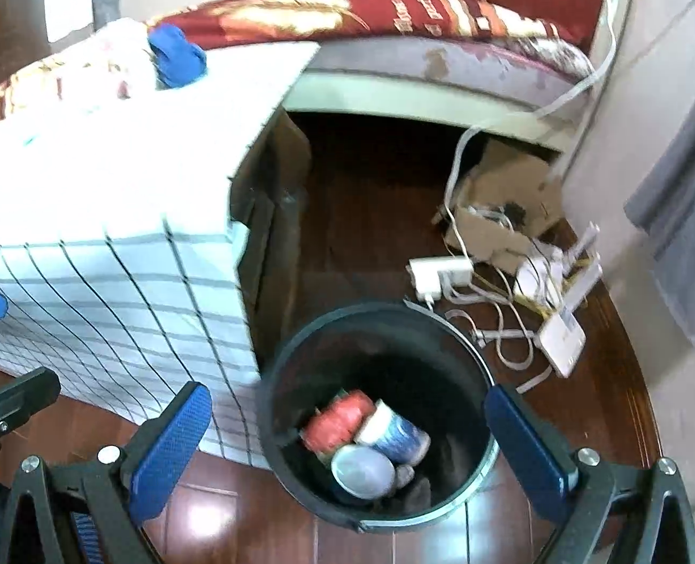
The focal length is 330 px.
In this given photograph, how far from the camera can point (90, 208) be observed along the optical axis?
6.12 inches

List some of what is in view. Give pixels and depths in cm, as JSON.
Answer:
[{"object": "white box", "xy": [563, 341], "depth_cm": 58.0}, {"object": "black round trash bin", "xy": [472, 365], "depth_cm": 32.9}, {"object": "pale cup", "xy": [362, 472], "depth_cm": 38.2}, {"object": "red-orange can", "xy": [338, 421], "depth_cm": 40.1}, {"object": "power strip", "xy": [440, 272], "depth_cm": 66.0}, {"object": "bed", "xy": [424, 46], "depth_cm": 54.1}]

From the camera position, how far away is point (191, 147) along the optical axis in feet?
0.60

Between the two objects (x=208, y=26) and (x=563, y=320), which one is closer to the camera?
(x=208, y=26)

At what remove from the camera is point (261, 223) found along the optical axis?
0.68 meters

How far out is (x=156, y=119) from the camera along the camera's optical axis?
0.23 m

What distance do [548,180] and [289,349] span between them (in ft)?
2.86

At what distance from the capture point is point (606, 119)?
1.875ft

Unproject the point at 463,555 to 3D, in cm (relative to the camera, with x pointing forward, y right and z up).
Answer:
(36.0, 18.5, -43.2)

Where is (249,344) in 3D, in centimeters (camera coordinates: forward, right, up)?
(25.7, -8.0, -5.1)

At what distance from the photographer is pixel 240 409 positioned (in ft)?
1.23

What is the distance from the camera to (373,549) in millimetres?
373

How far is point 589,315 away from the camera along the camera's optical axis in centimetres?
66.1

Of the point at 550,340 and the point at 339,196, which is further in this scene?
the point at 339,196

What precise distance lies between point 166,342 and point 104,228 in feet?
0.45

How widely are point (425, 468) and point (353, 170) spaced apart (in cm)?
84.0

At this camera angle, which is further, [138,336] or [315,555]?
[315,555]

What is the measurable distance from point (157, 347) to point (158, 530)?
370 mm
